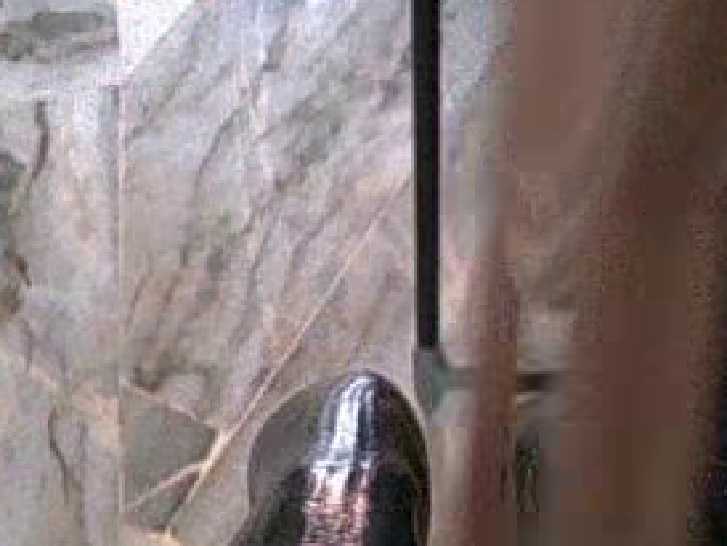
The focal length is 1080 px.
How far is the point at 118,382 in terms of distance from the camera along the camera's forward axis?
35.32 inches

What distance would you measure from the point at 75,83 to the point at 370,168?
31.6 cm

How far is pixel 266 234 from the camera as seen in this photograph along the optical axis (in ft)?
3.15

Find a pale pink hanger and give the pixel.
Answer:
(614, 279)

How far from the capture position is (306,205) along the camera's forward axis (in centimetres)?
97.1

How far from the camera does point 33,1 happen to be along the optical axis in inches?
44.77

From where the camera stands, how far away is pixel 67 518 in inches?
33.03

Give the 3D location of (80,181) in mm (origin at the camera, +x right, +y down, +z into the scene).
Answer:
(-264, -84, 1009)

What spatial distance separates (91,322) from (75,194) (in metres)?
0.14

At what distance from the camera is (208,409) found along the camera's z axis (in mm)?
876

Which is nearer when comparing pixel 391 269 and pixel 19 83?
pixel 391 269

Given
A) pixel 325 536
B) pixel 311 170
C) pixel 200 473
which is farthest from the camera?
pixel 311 170

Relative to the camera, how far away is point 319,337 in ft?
2.96

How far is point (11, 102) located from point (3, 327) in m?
0.26

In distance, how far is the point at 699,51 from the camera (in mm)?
104

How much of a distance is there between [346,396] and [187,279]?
33.88 inches

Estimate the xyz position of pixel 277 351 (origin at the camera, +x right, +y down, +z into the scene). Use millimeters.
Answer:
(-72, 66, 898)
